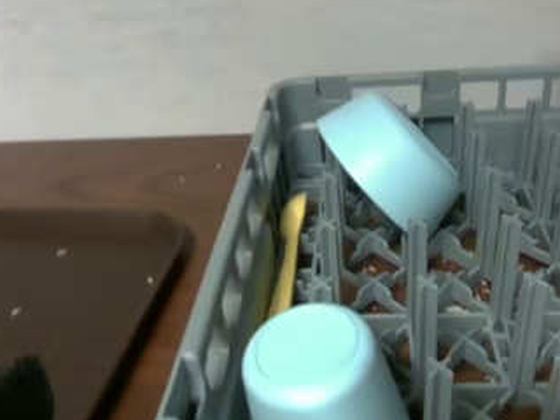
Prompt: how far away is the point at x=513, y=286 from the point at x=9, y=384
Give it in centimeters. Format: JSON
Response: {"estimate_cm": 30.9}

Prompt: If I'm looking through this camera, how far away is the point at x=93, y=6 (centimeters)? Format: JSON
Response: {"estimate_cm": 60.0}

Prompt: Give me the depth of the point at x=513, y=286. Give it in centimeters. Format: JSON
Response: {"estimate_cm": 33.7}

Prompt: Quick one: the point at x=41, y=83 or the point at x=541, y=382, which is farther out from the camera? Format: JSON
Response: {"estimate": "point at x=41, y=83"}

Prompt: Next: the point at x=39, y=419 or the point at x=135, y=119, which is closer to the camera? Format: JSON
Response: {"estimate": "point at x=39, y=419"}

